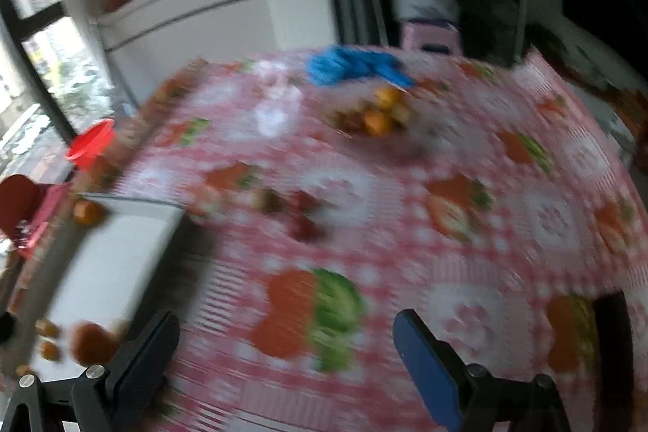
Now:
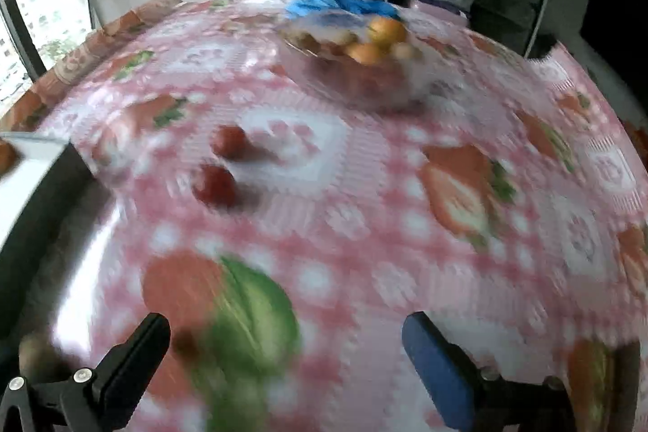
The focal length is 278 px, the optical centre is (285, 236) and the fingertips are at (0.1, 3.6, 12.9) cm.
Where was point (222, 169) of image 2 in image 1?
[304, 217]
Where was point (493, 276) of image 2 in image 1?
[476, 259]
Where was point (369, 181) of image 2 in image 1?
[392, 213]
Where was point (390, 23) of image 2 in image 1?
[390, 89]
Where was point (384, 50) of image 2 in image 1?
[389, 115]
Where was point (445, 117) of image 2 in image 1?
[439, 155]
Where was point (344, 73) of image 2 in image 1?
[366, 141]
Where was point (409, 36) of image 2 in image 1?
[406, 97]
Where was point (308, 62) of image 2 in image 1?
[340, 135]
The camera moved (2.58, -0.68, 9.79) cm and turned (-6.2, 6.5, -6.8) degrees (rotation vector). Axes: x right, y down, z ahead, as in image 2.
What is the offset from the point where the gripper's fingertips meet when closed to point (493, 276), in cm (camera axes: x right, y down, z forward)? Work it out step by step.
Same point in image 1: (476, 259)
Lens distortion: large, but it mostly cancels out here
Corrected for the turn = (476, 259) rotated by (6.2, -6.5, 6.8) degrees = (430, 247)
Parallax in x = 430 - 493 = -63 px
Pixels from centre = 430 - 285 = 145 px
Depth = (focal length * move right - pixels from centre * move ahead) / parallax = (278 * 2.58 - 145 * 9.79) / (-63) = (717.24 - 1419.55) / (-63) = -702.31 / (-63) = 11.1 cm
Right of the camera ~ 10.6 cm
Down from the camera ~ 2.0 cm
Offset = (right, down, depth) - fingertips = (10.6, 2.0, 11.1) - (0.1, 3.6, 12.9) = (10.5, -1.6, -1.8) cm
Between the fingers? no
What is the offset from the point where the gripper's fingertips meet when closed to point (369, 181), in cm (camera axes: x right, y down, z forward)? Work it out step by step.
Same point in image 1: (392, 213)
Lens distortion: too large to triangulate
Depth by eye ~ 15.2 cm
Right of the camera ~ 4.8 cm
Down from the camera ~ -3.1 cm
Offset = (right, down, depth) - fingertips = (4.8, -3.1, 15.2) - (0.1, 3.6, 12.9) = (4.7, -6.7, 2.3) cm
Between the fingers? no
